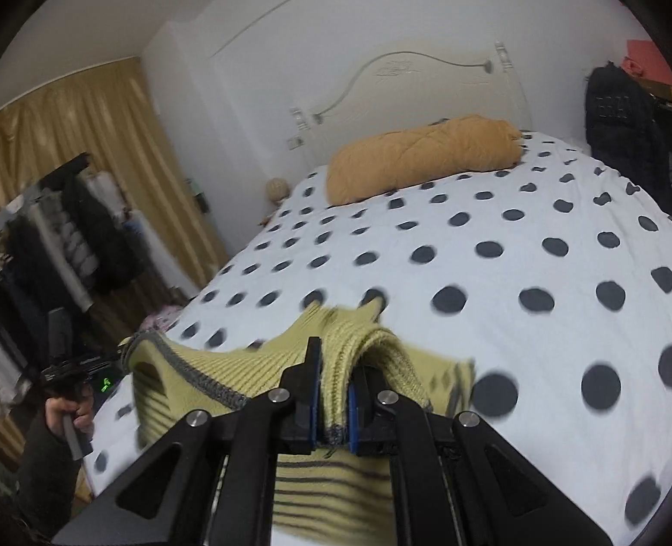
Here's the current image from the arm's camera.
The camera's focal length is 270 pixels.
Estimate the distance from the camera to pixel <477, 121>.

Roughly 76.3 cm.

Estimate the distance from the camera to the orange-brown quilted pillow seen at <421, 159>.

Roughly 86.0 cm.

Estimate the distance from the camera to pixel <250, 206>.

Roughly 197.3 cm.

